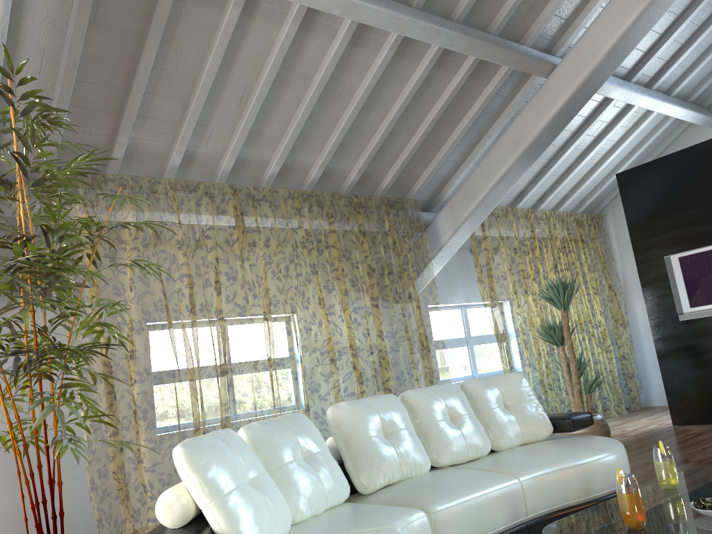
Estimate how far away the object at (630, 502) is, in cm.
199.1
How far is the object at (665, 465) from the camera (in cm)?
239.4
